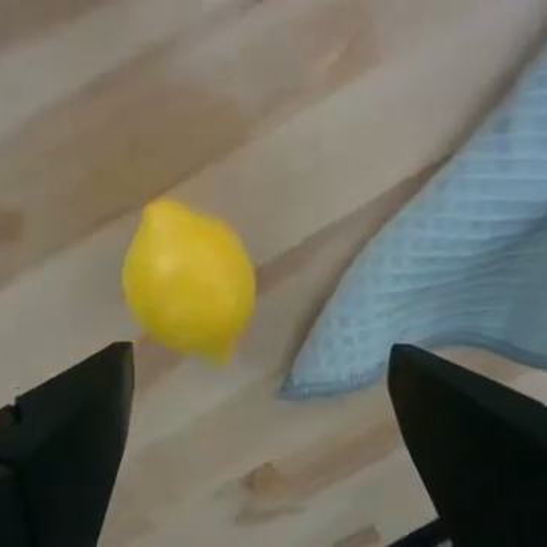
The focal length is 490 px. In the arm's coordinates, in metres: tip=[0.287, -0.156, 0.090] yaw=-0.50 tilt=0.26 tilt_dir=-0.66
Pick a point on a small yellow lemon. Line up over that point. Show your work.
Small yellow lemon: pixel (187, 281)
Spot straight below the gripper: (210, 280)
Error right in the image ≈ -0.007 m
Error up in the image ≈ 0.001 m
Image right, in the arm's axes = (cos(yaw), sin(yaw)) = (cos(-0.50), sin(-0.50)) = (0.878, -0.479)
Image up, in the arm's axes = (-sin(yaw), cos(yaw)) = (0.479, 0.878)
Move = error right × image right + error up × image up = -0.007 × (0.878, -0.479) + 0.001 × (0.479, 0.878) = (-0.006, 0.004) m
Goal = tip + move = (0.287, -0.156) + (-0.006, 0.004) = (0.281, -0.152) m
Length of the move = √((-0.006)² + 0.004²) = 0.007 m
Lined up already (within 0.02 m)? 0.007 < 0.02, so yes
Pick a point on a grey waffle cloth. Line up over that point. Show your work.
Grey waffle cloth: pixel (518, 228)
Spot straight below the gripper: (210, 280)
Error right in the image ≈ 0.130 m
Error up in the image ≈ 0.002 m
Image right, in the arm's axes = (cos(yaw), sin(yaw)) = (cos(-0.50), sin(-0.50)) = (0.878, -0.479)
Image up, in the arm's axes = (-sin(yaw), cos(yaw)) = (0.479, 0.878)
Move = error right × image right + error up × image up = 0.130 × (0.878, -0.479) + 0.002 × (0.479, 0.878) = (0.115, -0.061) m
Goal = tip + move = (0.287, -0.156) + (0.115, -0.061) = (0.402, -0.217) m
Length of the move = √(0.115² + (-0.061)²) = 0.130 m
Lined up already (within 0.02 m)? 0.130 ≥ 0.02, so no
